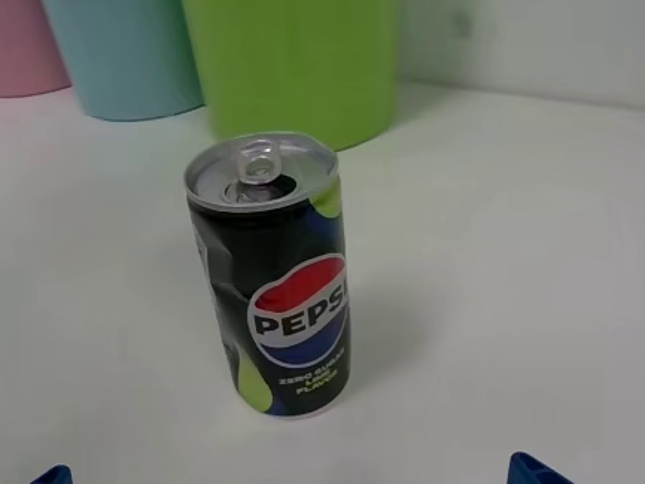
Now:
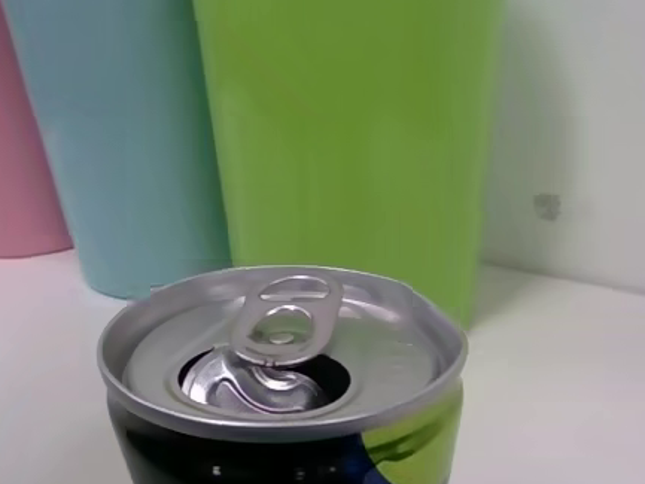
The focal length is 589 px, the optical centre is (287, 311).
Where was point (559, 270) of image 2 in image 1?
[473, 83]
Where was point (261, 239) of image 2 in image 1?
[217, 54]
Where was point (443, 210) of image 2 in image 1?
[354, 22]
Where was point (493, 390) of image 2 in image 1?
[396, 167]
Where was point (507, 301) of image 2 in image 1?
[425, 108]
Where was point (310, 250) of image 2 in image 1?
[253, 60]
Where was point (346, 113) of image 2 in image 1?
out of view
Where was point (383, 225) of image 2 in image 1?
[307, 36]
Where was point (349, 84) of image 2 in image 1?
out of view
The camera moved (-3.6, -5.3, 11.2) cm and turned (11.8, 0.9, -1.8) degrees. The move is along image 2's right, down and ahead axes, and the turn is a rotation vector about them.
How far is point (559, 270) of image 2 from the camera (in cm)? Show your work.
In image 1: (473, 83)
Lens distortion: small
With the camera's turn undone = (473, 83) rotated by (-11.8, -0.9, 1.8) degrees = (458, 220)
Disparity in x = 458 - 559 = -101 px
Pixels from centre = 458 - 287 = 171 px
Depth = (focal length * move right - pixels from centre * move ahead) / disparity = (589 * (-3.6) - 171 * 11.2) / (-101) = (-2120.4 - 1915.2) / (-101) = -4035.6 / (-101) = 40.0 cm
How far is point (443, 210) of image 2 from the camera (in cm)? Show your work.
In image 1: (354, 22)
Lens distortion: small
With the camera's turn undone = (354, 22) rotated by (-11.8, -0.9, 1.8) degrees = (347, 163)
Disparity in x = 347 - 443 = -96 px
Pixels from centre = 347 - 287 = 60 px
Depth = (focal length * move right - pixels from centre * move ahead) / disparity = (589 * (-3.6) - 60 * 11.2) / (-96) = (-2120.4 - 672) / (-96) = -2792.4 / (-96) = 29.1 cm
